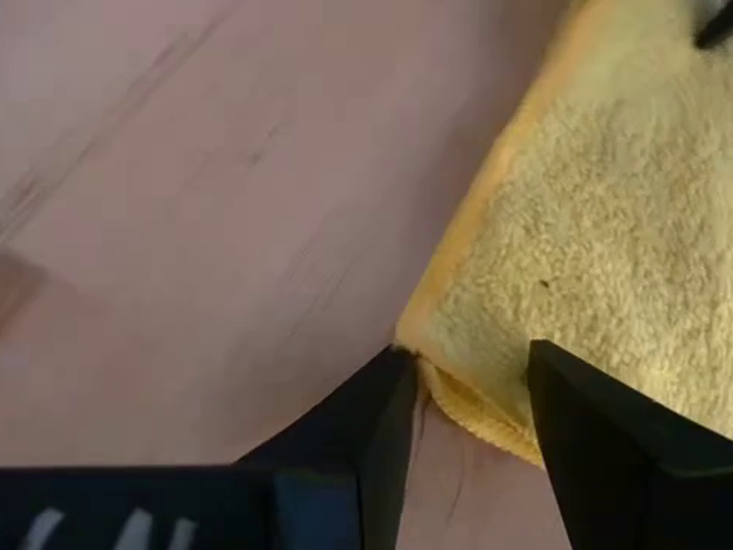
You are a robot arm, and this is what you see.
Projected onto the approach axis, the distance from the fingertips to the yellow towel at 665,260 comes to 2.2 centimeters.
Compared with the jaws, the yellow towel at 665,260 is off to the right.
